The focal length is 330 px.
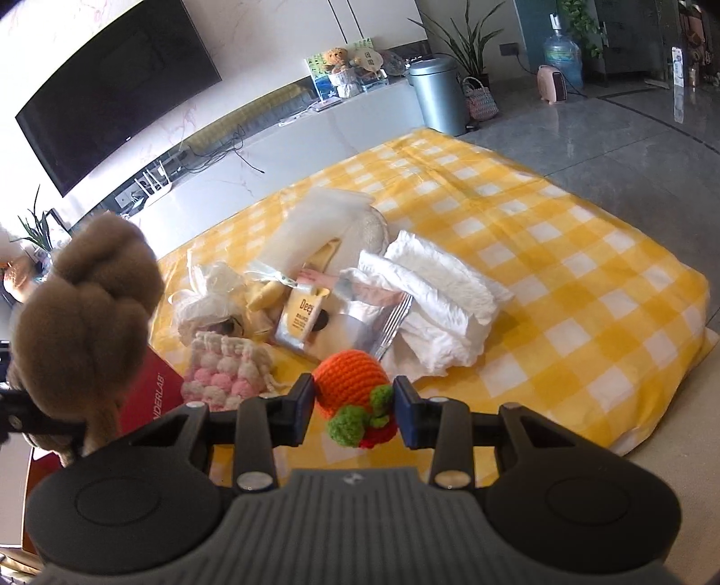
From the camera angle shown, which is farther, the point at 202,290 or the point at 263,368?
the point at 202,290

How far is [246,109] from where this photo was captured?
1.532 metres

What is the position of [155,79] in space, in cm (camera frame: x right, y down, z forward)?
(-98.6, -109.5, 116.8)

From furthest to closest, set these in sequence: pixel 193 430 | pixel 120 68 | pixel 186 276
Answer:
pixel 120 68 → pixel 186 276 → pixel 193 430

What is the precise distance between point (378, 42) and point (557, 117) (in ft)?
3.399

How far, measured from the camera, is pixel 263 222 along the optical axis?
0.500 metres

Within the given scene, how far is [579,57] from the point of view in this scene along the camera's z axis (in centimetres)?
139.1

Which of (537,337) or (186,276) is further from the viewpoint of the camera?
(186,276)

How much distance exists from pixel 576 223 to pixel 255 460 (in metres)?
0.343

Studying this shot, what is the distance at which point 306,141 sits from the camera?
4.946ft

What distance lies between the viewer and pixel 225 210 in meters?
1.604

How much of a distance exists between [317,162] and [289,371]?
1.518 m

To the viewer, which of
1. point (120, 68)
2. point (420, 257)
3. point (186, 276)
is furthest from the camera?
point (120, 68)

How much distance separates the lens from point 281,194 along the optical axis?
1.832 feet

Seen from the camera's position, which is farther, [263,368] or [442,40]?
[442,40]

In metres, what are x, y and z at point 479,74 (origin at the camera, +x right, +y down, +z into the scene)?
(0.683, -1.264, 1.465)

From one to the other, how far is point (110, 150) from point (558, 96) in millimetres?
2510

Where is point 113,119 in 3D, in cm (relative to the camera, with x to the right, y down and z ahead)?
(-124.6, -94.4, 120.5)

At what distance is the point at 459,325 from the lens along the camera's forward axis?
202 millimetres

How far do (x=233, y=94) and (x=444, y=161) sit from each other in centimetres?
154.6

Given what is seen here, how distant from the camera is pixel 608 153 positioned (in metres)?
1.001

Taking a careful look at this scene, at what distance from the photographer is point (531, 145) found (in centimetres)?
119.6

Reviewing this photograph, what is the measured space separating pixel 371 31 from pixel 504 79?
969 millimetres
